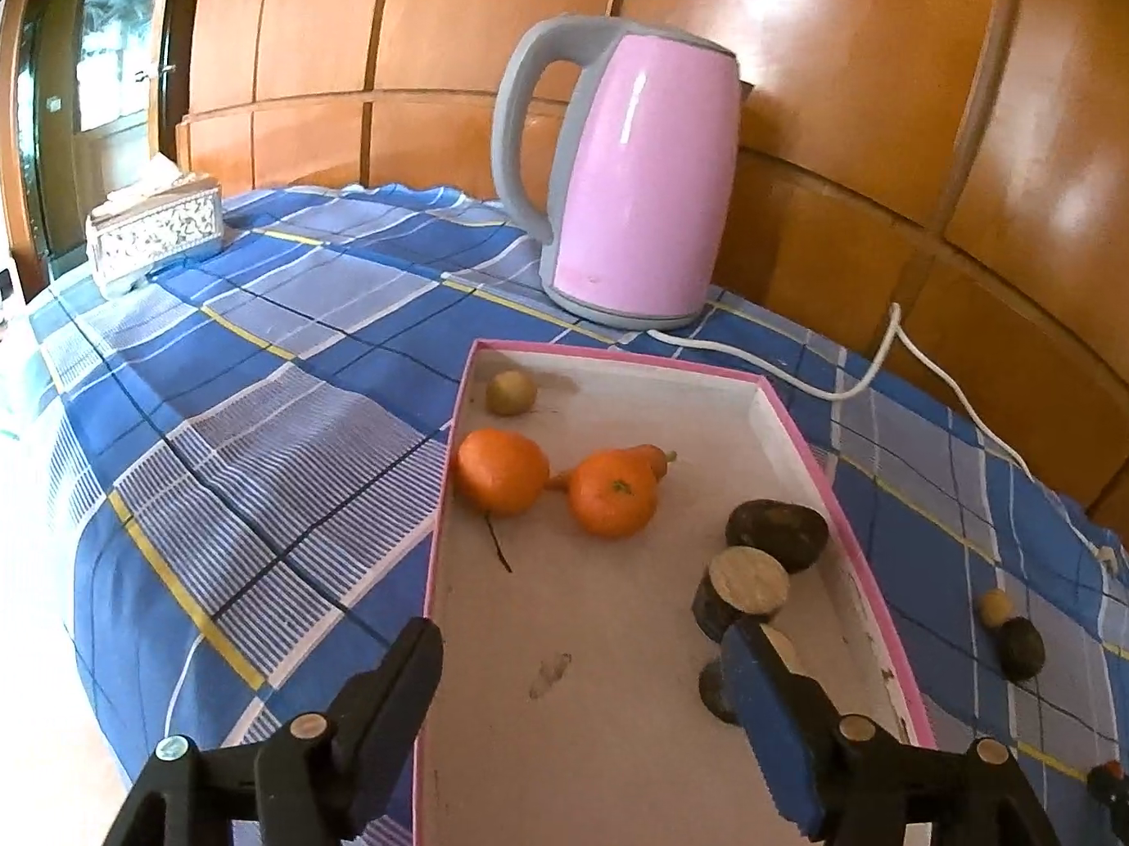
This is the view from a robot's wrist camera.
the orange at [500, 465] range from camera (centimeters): 20.2
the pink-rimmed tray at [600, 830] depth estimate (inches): 5.4
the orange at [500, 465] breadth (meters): 0.039
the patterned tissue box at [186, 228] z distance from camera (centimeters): 36.5
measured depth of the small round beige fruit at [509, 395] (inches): 10.4
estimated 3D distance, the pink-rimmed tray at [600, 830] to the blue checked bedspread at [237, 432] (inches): 10.4
